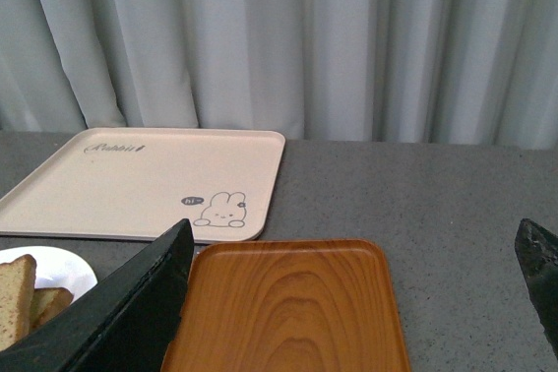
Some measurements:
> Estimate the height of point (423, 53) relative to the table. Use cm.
approx. 16.3 cm
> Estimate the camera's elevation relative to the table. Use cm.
approx. 35.1 cm
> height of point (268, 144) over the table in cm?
approx. 0.0 cm
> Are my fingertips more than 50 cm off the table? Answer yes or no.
no
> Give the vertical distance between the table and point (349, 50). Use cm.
approx. 16.6 cm
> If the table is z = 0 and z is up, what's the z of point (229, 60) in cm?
approx. 15.0 cm
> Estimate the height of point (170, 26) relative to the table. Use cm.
approx. 20.5 cm
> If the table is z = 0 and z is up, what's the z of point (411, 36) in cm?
approx. 18.7 cm
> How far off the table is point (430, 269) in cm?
approx. 0.0 cm
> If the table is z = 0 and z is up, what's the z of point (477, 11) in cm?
approx. 22.7 cm
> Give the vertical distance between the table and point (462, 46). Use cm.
approx. 17.0 cm
